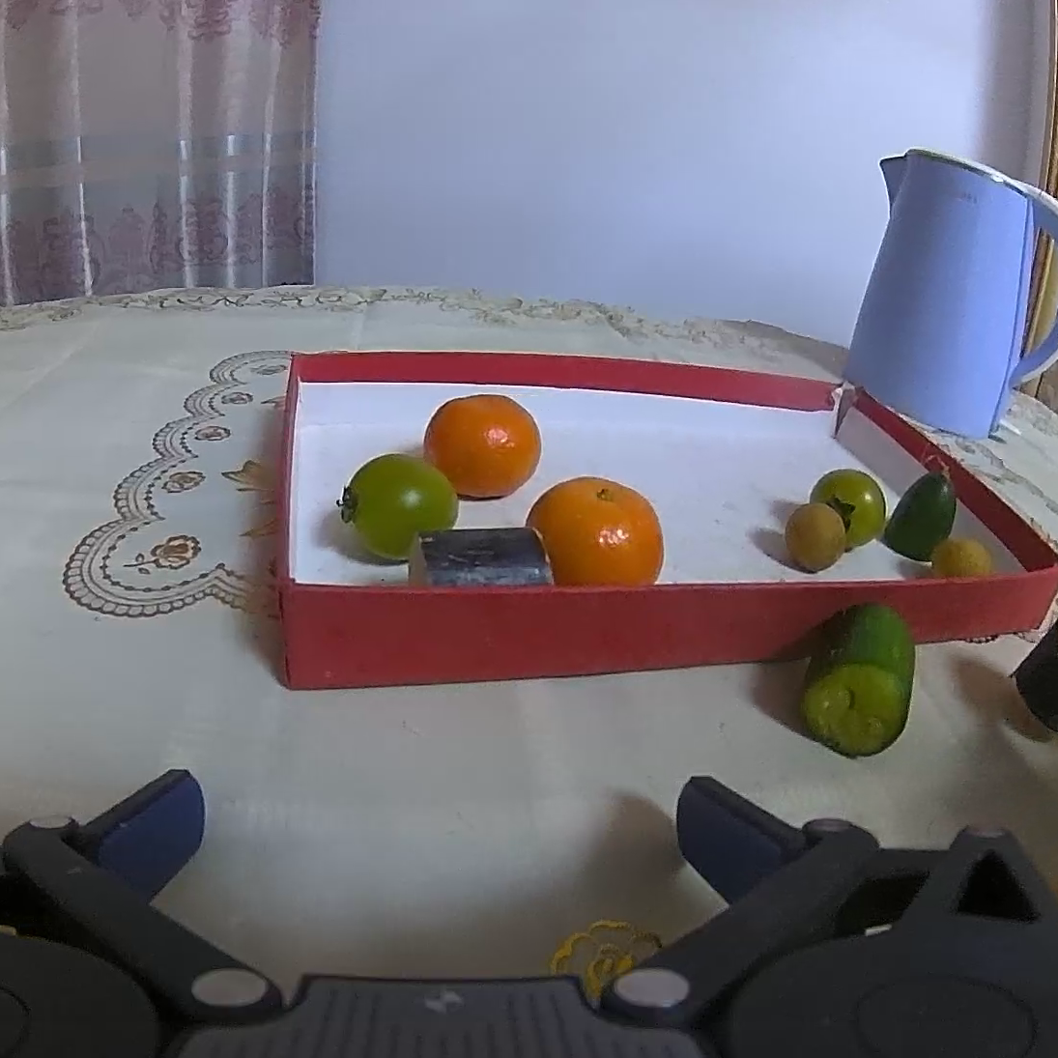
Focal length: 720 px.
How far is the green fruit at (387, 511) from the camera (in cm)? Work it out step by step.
Real size ≈ 3.2 cm
Opposite edges: (359, 535), (439, 470)
Apparent size = √((439 - 359)² + (535 - 470)²) = 103 px
Distance from the camera = focal length · real size / apparent size = 720 · 3.2 / 103 = 22.4 cm
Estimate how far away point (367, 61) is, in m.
0.986
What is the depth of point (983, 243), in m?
0.387
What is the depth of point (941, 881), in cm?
6.8
